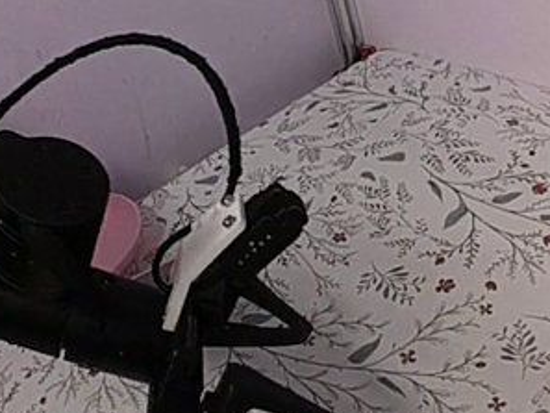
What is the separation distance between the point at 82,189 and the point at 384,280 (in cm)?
32.6

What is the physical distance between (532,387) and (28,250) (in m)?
0.344

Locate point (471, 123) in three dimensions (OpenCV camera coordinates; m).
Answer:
(0.225, -0.095, 0.696)

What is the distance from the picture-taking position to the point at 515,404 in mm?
408

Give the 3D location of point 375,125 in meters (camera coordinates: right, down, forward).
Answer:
(0.121, -0.099, 0.752)

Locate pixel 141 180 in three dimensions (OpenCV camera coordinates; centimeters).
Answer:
(-18.2, -3.4, 85.0)

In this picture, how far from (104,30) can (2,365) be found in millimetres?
411

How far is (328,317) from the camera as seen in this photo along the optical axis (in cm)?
53.3

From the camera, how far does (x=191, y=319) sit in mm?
334

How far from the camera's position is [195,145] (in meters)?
0.880

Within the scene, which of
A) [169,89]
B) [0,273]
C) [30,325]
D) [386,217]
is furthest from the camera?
[169,89]

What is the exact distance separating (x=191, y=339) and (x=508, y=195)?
382 mm

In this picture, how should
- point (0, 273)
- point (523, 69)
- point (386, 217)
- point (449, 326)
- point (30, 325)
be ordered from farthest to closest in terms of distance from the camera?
point (523, 69) > point (386, 217) > point (449, 326) > point (30, 325) > point (0, 273)

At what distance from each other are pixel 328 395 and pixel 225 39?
54.3 centimetres

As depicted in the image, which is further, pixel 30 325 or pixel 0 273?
pixel 30 325

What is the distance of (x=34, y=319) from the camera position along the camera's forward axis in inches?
12.50

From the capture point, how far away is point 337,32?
95.3cm

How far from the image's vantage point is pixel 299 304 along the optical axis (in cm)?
55.6

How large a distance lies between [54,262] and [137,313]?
0.072 m

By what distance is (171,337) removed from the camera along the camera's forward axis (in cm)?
33.3

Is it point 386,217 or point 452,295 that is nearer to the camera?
point 452,295

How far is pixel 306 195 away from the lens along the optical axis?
681 mm

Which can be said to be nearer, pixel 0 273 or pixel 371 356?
pixel 0 273
